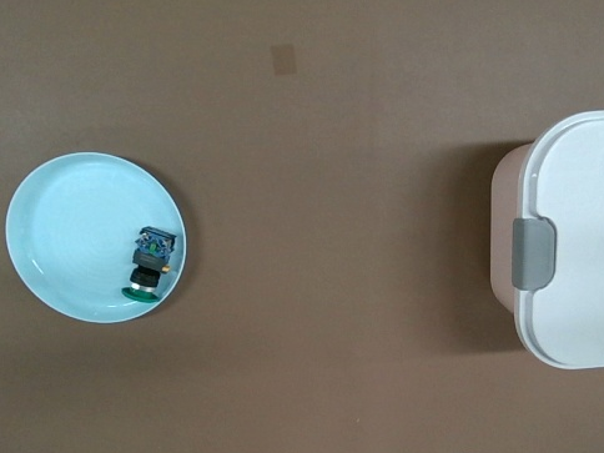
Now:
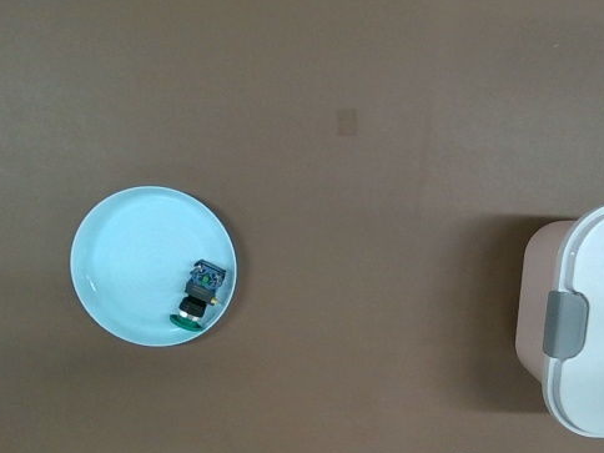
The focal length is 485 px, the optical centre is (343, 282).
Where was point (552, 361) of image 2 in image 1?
[522, 294]
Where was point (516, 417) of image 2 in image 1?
[499, 356]
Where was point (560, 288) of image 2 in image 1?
[524, 215]
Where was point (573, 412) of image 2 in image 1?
[550, 345]
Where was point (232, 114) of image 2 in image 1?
[157, 63]
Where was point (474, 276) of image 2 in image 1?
[441, 214]
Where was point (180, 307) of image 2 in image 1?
[131, 279]
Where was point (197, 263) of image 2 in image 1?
[142, 231]
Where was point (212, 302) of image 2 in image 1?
[164, 270]
